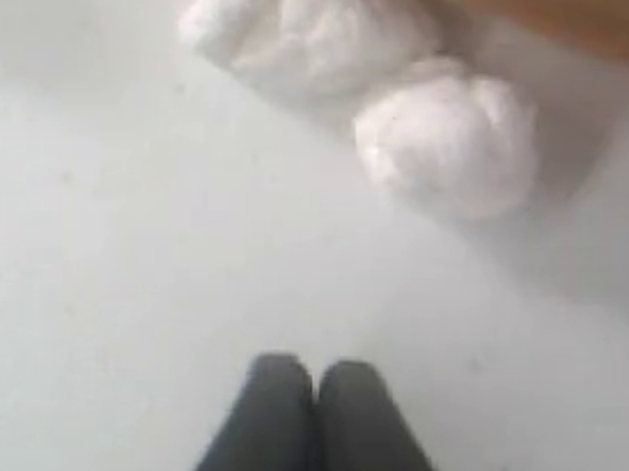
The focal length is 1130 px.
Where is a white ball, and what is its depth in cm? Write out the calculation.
Location: (444, 139)
Edges: (368, 106), (535, 176)
Size in pixels = √((535 - 368)² + (176 - 106)²) = 181 px
Actual size ≈ 2.0 cm
Depth = focal length × actual size / size in pixels = 1130 × 2.0 / 181 = 12.5 cm
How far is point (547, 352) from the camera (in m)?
0.126
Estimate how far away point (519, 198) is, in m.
0.125
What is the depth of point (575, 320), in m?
0.127
